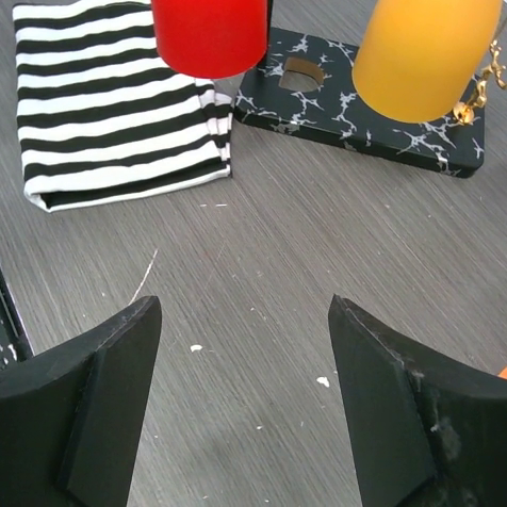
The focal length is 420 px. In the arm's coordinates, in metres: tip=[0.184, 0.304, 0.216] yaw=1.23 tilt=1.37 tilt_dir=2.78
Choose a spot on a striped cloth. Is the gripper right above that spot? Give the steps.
Striped cloth: pixel (117, 128)
Going straight down, the gripper lands at: (231, 400)
Gap right in the image ~ -0.120 m
Gap up in the image ~ 0.260 m
Image right, in the arm's axes = (cos(yaw), sin(yaw)) = (cos(1.23), sin(1.23)) = (0.334, 0.942)
Image up, in the arm's axes = (-sin(yaw), cos(yaw)) = (-0.942, 0.334)
Move = gap right * image right + gap up * image up = -0.120 * (0.334, 0.942) + 0.260 * (-0.942, 0.334) = (-0.285, -0.026) m
Goal = tip + move = (0.184, 0.304) + (-0.285, -0.026) = (-0.101, 0.278) m
Distance to move = sqrt((-0.285)**2 + (-0.026)**2) = 0.286 m
Lined up (within 0.02 m)? 0.286 >= 0.02, so no
